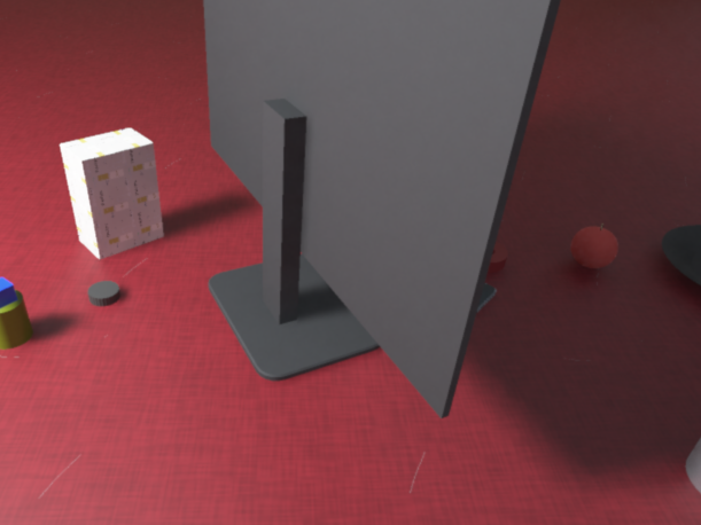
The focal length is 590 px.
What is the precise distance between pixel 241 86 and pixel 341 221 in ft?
0.909

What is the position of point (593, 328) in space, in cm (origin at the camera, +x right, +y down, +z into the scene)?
(32.8, 8.9, 80.8)

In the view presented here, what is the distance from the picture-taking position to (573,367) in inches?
29.13

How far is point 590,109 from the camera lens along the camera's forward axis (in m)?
1.574

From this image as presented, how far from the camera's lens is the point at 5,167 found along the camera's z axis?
104.2cm

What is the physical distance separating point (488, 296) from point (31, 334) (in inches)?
23.36

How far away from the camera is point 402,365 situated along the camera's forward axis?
0.543 meters

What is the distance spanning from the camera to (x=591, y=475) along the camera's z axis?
1.995 ft

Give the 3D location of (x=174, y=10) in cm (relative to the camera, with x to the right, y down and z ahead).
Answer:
(-63.9, -91.6, 213.4)

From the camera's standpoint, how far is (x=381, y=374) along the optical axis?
2.294ft

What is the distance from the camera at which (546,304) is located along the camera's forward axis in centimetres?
84.4

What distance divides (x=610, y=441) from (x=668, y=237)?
0.482 m

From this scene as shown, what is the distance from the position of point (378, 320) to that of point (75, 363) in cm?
36.3

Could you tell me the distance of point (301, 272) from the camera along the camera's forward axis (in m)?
0.839

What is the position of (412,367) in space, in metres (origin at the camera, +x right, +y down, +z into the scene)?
(0.055, 0.094, 0.528)

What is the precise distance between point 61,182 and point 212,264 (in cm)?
37.2

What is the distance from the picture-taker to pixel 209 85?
2.837ft

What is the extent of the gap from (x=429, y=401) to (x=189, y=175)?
725 mm
